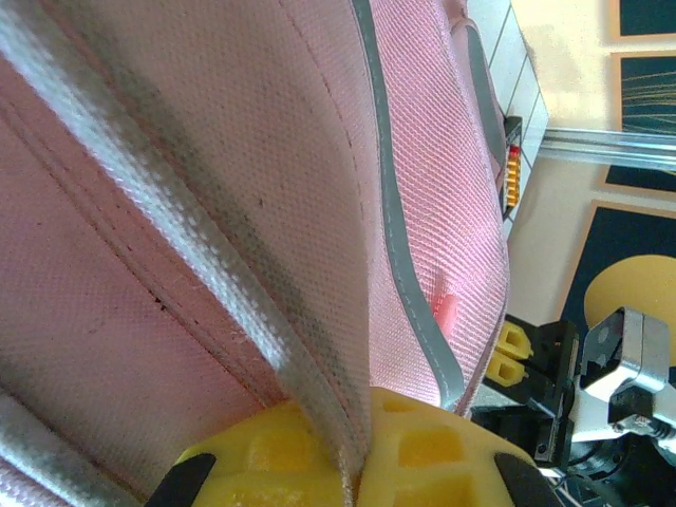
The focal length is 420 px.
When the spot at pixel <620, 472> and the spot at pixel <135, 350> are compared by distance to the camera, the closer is the spot at pixel <135, 350>.
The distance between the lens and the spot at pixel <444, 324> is 144 millimetres.
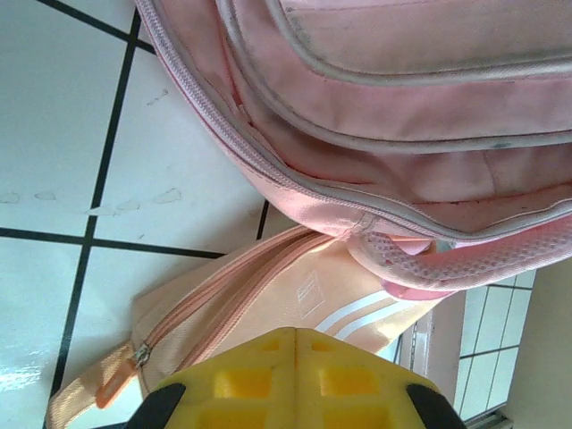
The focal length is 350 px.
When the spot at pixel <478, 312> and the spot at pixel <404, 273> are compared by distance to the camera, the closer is the spot at pixel <404, 273>.
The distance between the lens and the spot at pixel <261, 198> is 227 millimetres.
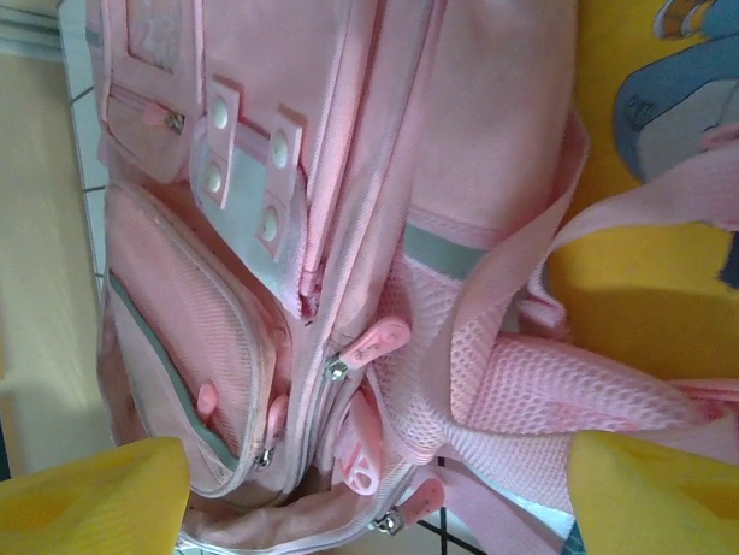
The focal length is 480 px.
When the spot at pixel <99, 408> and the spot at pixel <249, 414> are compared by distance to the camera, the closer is the spot at pixel <249, 414>.
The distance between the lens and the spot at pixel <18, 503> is 69 millimetres.
